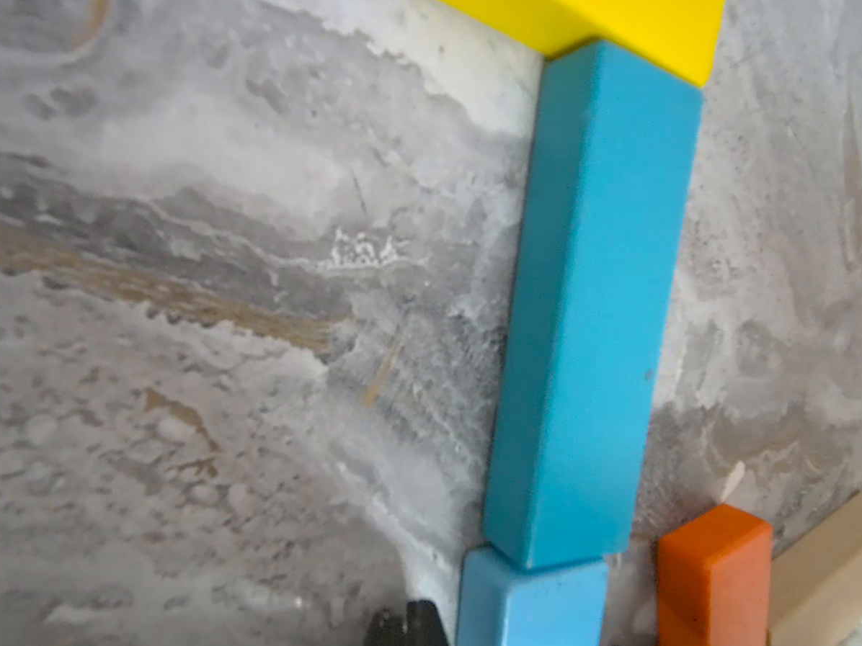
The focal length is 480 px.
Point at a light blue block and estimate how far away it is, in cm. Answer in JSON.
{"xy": [616, 112], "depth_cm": 8.3}
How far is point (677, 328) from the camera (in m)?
0.122
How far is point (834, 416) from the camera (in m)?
0.167
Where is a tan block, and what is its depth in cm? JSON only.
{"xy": [837, 571], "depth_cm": 15.4}
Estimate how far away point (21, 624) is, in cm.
6.8
